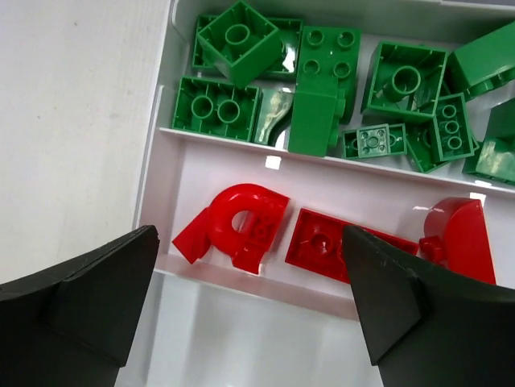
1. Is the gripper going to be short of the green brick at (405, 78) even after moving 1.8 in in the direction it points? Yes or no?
Yes
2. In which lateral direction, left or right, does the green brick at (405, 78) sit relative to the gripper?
Right
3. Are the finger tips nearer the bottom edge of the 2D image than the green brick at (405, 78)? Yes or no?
Yes
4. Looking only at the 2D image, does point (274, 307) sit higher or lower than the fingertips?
Lower
